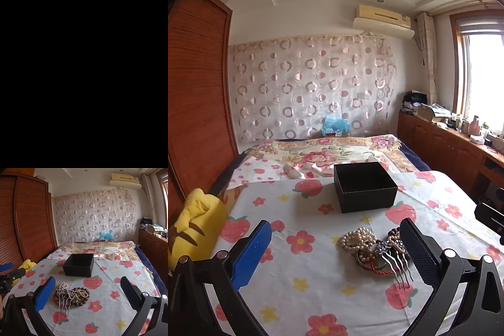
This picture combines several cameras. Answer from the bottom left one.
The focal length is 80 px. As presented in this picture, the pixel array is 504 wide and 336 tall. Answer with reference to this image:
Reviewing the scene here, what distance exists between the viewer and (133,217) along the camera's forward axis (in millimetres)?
1682

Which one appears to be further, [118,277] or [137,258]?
[137,258]

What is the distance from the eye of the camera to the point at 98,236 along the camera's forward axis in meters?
2.177

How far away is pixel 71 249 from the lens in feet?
4.561

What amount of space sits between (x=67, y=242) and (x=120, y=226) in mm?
1617

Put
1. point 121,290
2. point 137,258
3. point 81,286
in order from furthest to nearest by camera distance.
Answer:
point 137,258 → point 81,286 → point 121,290

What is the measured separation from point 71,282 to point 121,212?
6.870 ft

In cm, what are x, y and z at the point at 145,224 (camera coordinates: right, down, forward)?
(154.8, -73.0, 149.5)

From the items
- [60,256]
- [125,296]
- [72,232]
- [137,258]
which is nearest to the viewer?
[125,296]

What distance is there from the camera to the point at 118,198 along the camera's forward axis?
159.1 centimetres

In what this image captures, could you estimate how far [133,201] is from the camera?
1.508 meters

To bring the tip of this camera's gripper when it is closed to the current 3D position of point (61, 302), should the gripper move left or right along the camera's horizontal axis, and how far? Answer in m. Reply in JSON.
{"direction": "left", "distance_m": 0.082}

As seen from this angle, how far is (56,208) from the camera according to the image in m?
2.035

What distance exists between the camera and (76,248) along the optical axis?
57.07 inches

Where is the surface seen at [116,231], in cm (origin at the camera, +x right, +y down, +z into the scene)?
(88.1, -56.0, 198.3)

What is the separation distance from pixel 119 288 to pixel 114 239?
79.19 inches

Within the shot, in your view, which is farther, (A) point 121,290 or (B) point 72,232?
(B) point 72,232

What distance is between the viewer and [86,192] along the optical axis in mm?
1715

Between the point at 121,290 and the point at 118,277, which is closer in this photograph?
the point at 121,290

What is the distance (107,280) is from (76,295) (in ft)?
0.477

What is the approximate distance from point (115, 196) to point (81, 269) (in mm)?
2143

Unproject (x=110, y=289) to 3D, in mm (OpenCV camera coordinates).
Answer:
(96, 138, 257)

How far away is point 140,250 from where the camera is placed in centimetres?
104.5

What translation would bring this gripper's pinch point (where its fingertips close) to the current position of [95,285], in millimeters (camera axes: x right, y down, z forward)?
(35, 88, 164)

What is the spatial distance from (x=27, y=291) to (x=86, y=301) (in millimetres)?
272

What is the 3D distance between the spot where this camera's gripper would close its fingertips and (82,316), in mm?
153

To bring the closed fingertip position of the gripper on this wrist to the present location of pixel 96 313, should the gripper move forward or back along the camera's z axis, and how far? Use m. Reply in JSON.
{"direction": "forward", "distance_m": 0.051}
